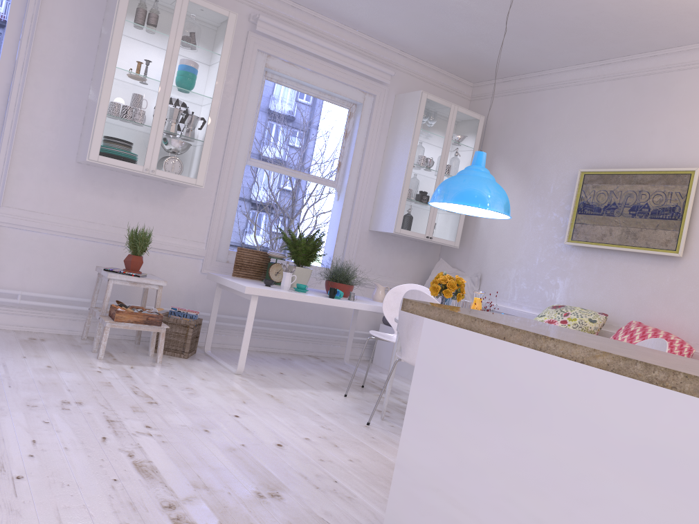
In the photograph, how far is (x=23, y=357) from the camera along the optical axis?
3.59 m

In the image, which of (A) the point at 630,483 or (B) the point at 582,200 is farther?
(B) the point at 582,200

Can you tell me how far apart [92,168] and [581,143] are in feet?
12.8

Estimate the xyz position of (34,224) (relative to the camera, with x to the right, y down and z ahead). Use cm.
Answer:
(-219, -26, 428)

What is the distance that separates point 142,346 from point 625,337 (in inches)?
135

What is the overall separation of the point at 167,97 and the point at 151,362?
1841 mm

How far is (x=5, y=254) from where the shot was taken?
4.22 m

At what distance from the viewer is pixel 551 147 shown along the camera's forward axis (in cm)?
540

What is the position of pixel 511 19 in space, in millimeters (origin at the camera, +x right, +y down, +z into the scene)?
(1209, -1820, 4588)

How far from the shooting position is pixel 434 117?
562cm

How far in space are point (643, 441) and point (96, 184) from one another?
410cm

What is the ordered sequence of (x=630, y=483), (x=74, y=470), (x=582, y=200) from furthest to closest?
(x=582, y=200) → (x=74, y=470) → (x=630, y=483)

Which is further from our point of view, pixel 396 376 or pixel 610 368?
pixel 396 376

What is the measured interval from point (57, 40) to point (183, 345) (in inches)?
90.4

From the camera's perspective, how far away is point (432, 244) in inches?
245

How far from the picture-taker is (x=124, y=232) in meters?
4.63

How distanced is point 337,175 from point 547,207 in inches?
75.4

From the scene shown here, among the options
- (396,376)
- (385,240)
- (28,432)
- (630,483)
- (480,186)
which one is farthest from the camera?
(385,240)

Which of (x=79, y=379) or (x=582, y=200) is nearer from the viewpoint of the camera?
(x=79, y=379)

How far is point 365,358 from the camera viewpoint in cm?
592

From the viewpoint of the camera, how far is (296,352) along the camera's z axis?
5486mm

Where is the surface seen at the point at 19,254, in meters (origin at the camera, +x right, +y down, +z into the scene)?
(-2.29, -0.05, 4.27)

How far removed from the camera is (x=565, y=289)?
505 centimetres
